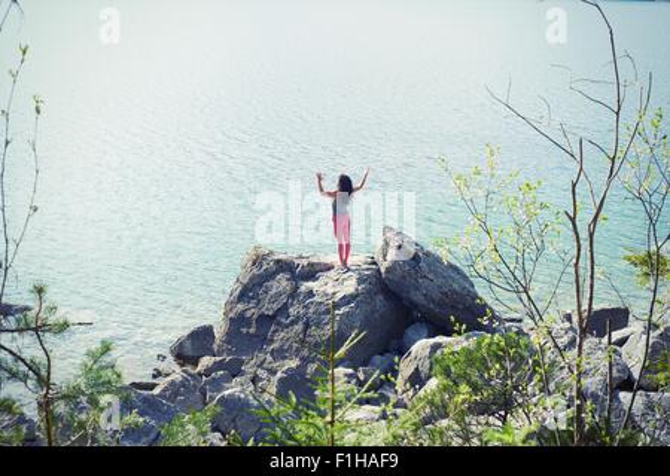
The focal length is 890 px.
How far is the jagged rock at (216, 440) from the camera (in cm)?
1323.4
